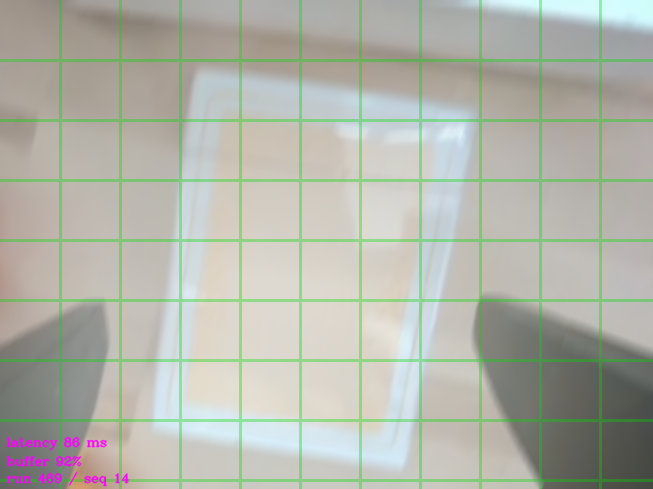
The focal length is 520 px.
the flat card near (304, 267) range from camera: 5 inches
